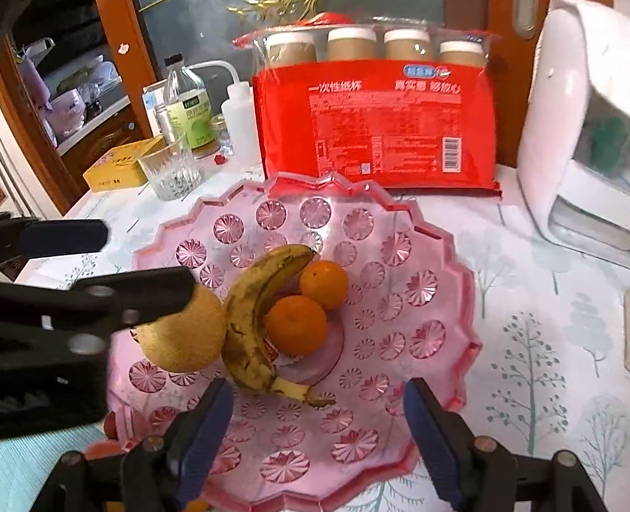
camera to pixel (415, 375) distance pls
17.4 centimeters
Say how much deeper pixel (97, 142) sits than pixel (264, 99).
81.3 centimeters
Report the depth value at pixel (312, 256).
27.5 centimeters
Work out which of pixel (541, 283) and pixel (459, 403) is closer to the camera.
pixel (459, 403)
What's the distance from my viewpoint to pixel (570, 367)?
19.1 centimeters
